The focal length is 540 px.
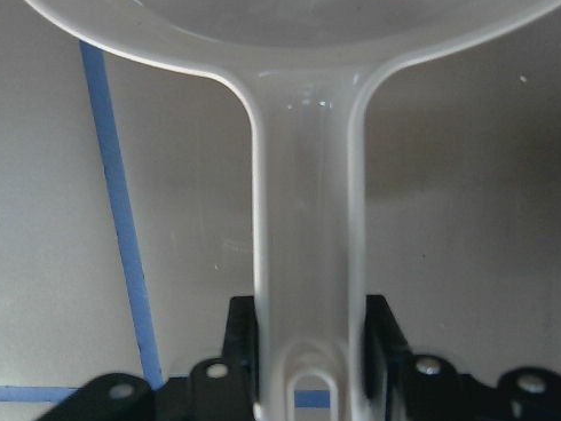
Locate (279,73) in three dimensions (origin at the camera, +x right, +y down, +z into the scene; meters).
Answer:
(0.000, -0.039, 0.154)

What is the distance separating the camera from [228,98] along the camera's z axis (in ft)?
0.750

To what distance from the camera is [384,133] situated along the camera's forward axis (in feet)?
0.734

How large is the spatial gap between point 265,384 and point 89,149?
0.147m

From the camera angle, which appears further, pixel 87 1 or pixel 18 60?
pixel 18 60

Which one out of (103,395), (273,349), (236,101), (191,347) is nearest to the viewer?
(103,395)

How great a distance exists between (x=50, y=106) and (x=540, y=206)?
0.713 feet

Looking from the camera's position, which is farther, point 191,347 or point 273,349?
point 191,347

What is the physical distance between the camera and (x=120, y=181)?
246 millimetres

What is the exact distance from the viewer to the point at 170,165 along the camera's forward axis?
0.240 m

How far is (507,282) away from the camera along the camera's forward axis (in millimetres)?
234

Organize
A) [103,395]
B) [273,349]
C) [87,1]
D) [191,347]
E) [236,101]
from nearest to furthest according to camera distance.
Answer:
[103,395] → [273,349] → [87,1] → [236,101] → [191,347]

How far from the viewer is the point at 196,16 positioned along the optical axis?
0.673 feet

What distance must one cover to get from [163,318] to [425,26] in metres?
0.177

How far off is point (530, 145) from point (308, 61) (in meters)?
0.112

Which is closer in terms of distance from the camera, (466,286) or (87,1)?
(87,1)

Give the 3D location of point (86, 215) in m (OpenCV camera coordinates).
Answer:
(-0.092, 0.002, 0.253)

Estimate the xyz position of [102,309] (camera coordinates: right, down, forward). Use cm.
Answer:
(-8.9, 4.9, 26.6)

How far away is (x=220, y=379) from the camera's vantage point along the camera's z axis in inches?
4.22

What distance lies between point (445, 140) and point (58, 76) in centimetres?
17.0

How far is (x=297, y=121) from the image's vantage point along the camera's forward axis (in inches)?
6.02

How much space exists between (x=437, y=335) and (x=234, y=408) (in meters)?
0.175

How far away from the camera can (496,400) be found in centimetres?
10.5
